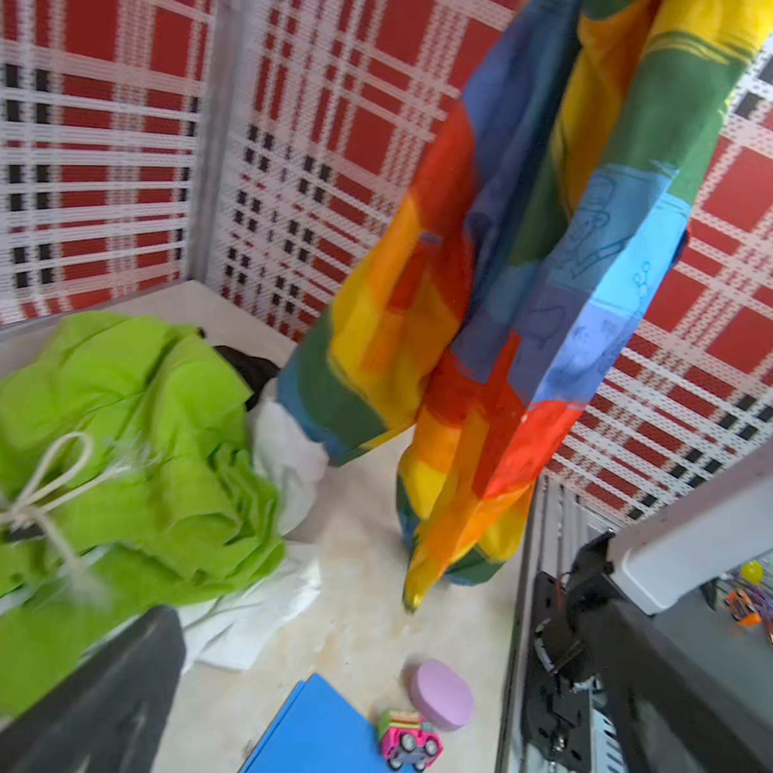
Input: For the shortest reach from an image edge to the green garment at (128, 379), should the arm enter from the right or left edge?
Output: left
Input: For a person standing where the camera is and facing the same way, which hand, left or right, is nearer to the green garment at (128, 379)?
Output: left
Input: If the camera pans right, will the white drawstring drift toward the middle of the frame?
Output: no
